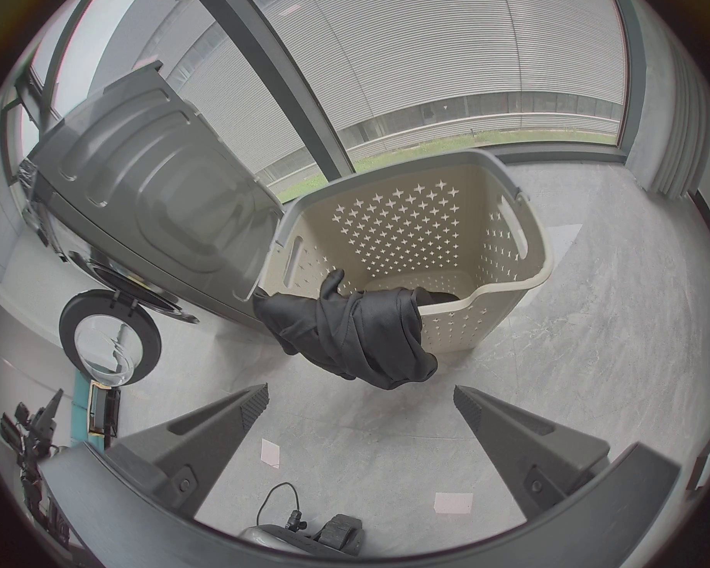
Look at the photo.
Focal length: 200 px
> Checking: how far is the garment located at (355, 334) from my camera right now in cm? Tell me briefly.
22.0 centimetres or so.
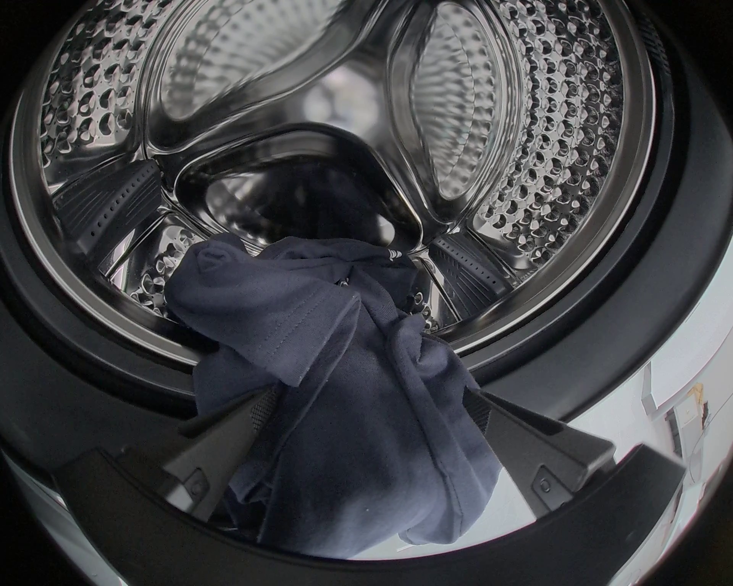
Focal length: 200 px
> Checking: how far is the spot at (314, 150) from my camera right now in cm? Tell me briefly.
18.6 centimetres or so.
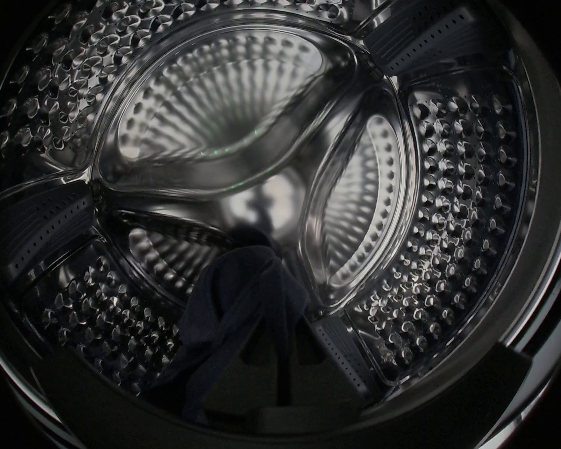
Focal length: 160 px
> Checking: how far is the spot at (371, 246) from my camera right now in cm? Tell me briefly.
27.0 centimetres or so.
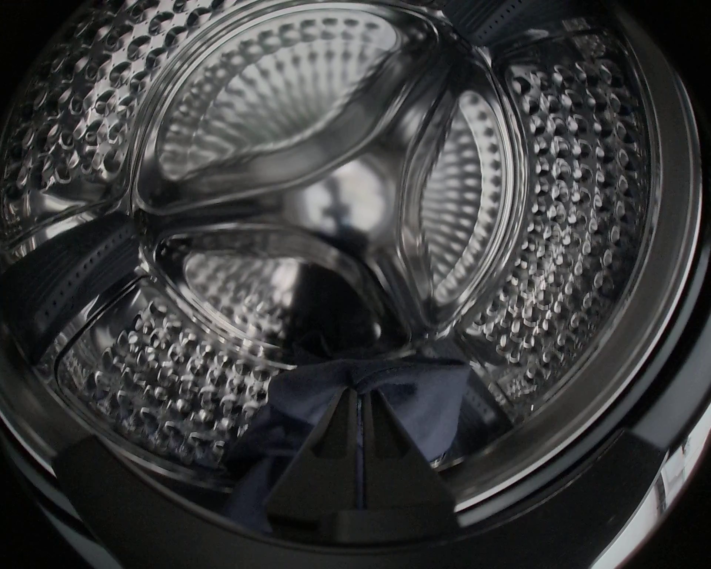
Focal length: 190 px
> Checking: how far is the spot at (366, 294) from my camera right now in cm? Tell me briefly.
22.3 centimetres or so.
